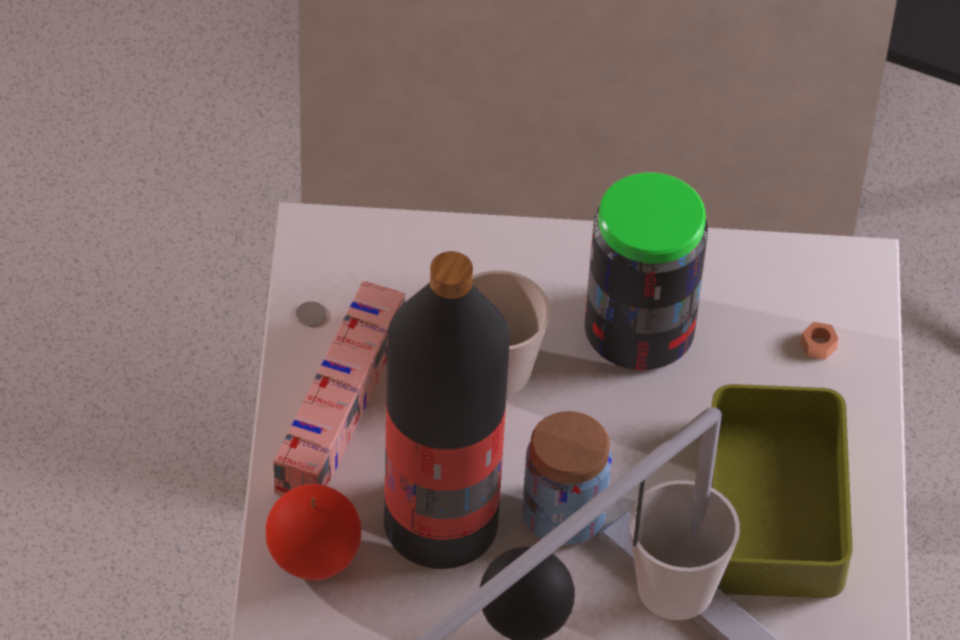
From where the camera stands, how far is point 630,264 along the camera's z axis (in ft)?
8.859

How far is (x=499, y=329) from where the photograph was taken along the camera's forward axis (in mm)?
2511

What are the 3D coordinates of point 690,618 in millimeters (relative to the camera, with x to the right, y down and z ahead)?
(159, 225, 2661)

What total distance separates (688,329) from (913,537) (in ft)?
3.611

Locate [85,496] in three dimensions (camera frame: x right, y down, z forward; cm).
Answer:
(-42.7, 19.1, 381.5)

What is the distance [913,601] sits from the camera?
12.355 ft

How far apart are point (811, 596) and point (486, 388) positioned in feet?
1.096

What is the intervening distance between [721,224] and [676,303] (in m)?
0.644

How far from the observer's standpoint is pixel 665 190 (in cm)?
272.4

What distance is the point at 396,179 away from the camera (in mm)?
3346

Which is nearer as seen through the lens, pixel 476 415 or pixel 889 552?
pixel 476 415

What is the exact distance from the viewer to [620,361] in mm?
2793

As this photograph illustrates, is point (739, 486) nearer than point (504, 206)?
Yes

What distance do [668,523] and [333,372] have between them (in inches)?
12.17

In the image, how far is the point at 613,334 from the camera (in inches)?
109.12

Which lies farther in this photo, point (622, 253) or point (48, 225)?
point (48, 225)

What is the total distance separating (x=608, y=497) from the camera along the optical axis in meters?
2.441

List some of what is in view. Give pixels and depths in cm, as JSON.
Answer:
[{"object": "cup", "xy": [679, 555], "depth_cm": 262.2}, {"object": "tray", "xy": [785, 489], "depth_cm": 273.3}]
